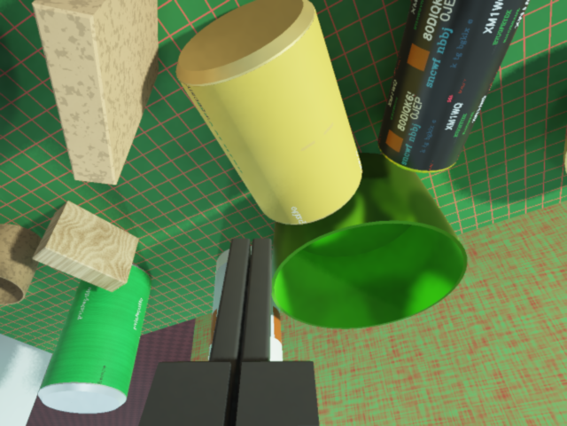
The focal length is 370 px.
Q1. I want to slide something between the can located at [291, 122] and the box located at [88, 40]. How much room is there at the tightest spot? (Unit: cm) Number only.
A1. 1.6

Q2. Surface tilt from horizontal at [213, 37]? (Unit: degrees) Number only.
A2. 90

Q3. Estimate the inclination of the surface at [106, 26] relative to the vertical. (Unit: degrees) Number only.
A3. 0

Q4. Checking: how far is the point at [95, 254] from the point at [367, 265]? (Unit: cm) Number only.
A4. 24.5

